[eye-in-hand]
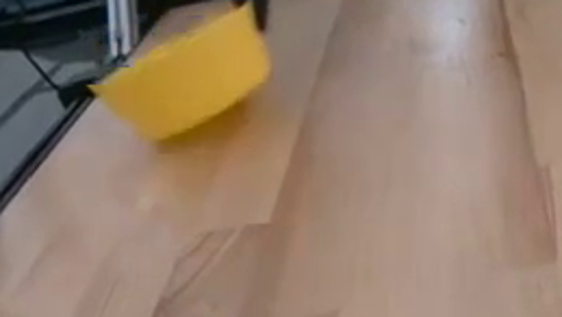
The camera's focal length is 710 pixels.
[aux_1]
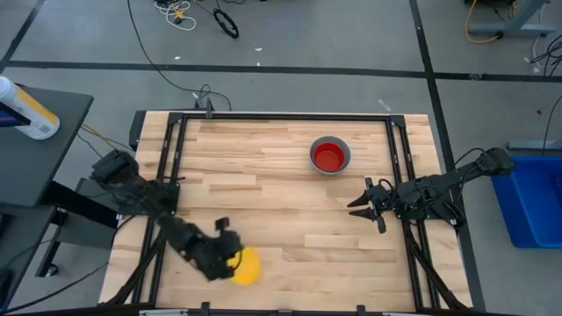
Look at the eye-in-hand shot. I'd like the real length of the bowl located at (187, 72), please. Around 0.110 meters, longest side.
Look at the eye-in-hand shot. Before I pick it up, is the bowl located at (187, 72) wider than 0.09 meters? no
